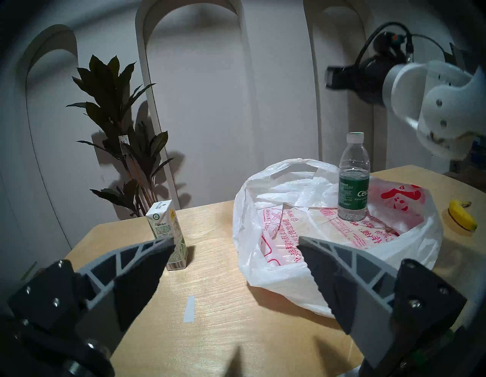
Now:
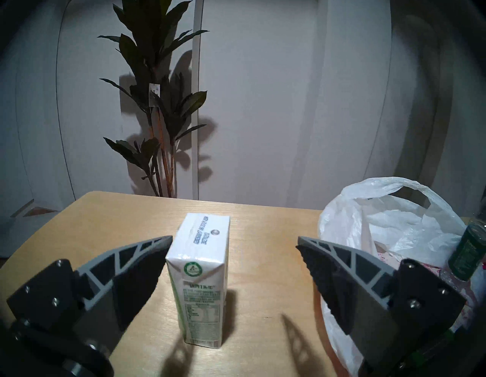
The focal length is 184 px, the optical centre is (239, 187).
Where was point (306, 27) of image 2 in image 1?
[236, 56]
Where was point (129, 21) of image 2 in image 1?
[88, 88]
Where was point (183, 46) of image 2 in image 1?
[139, 99]
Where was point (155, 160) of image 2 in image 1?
[137, 198]
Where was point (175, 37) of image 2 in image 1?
[130, 94]
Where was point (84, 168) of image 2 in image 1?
[76, 222]
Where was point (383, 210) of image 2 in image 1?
[283, 182]
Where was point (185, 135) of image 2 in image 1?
[159, 171]
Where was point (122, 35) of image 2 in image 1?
[87, 102]
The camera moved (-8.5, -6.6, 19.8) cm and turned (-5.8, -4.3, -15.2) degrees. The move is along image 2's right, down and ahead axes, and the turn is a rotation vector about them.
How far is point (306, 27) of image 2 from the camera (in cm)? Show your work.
Match in image 1: (236, 56)
Lens distortion: too large to triangulate
Depth by eye ≈ 109.1 cm
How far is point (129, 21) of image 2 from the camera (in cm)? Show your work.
Match in image 1: (88, 88)
Lens distortion: too large to triangulate
Depth by eye ≈ 69.2 cm
